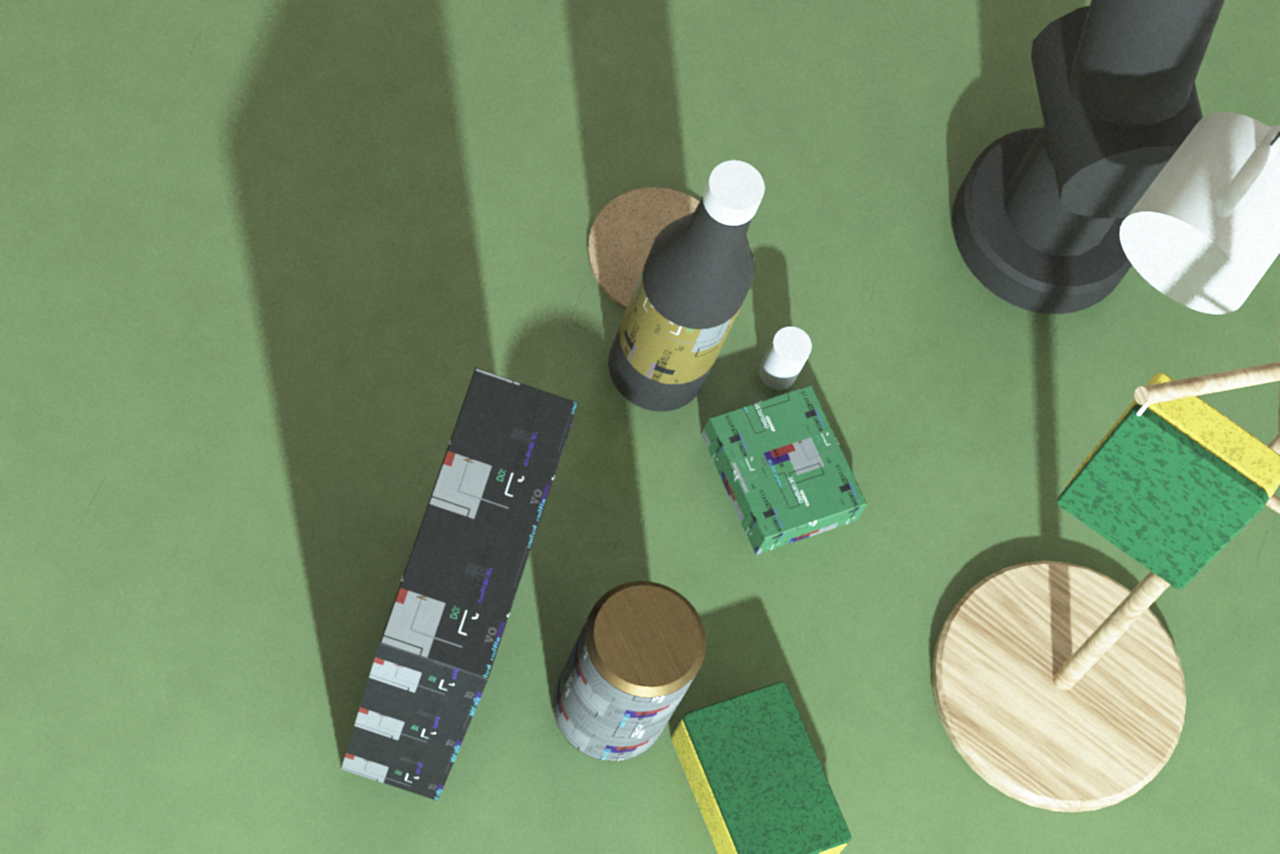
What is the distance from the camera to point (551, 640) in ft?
5.696

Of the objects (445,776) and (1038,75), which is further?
(1038,75)

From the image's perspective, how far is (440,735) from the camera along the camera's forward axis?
1.588 m

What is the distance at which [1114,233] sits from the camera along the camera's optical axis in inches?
73.77

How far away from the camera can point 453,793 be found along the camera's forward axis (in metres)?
1.689

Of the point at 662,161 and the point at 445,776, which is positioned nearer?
the point at 445,776

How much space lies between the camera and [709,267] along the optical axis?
1659mm

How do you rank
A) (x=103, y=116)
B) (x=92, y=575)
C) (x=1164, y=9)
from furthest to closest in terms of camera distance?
1. (x=103, y=116)
2. (x=92, y=575)
3. (x=1164, y=9)

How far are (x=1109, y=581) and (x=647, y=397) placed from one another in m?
0.296

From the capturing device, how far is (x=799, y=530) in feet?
5.806

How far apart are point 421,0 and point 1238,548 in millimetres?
609

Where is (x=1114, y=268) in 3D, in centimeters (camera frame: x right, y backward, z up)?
(29.3, -186.4, 9.8)

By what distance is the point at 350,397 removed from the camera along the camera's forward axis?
1.774m

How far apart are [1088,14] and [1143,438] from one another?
0.454 metres

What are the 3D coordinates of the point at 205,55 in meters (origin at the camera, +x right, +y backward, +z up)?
(-0.266, -1.849, 0.227)

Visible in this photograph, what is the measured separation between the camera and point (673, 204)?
6.106 ft

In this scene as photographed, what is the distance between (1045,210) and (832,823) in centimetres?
40.4
